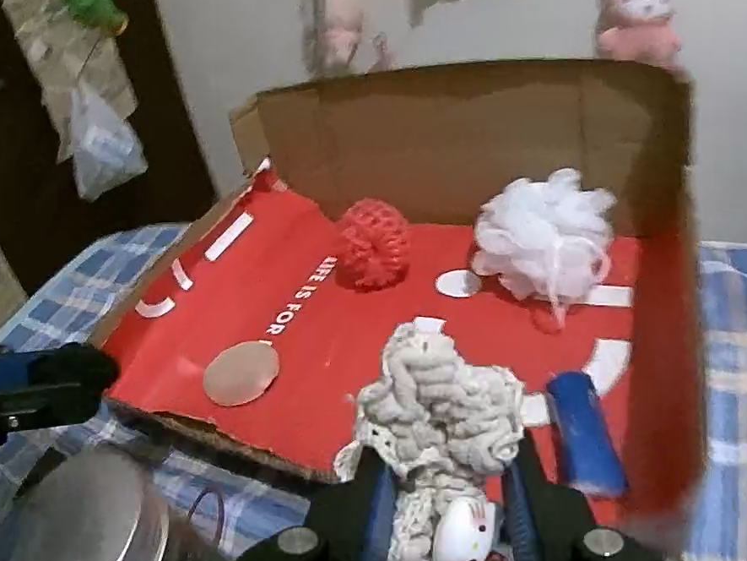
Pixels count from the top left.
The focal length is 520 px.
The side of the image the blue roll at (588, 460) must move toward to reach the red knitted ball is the left.
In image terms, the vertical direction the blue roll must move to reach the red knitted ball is up.
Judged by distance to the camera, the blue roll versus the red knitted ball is closer.
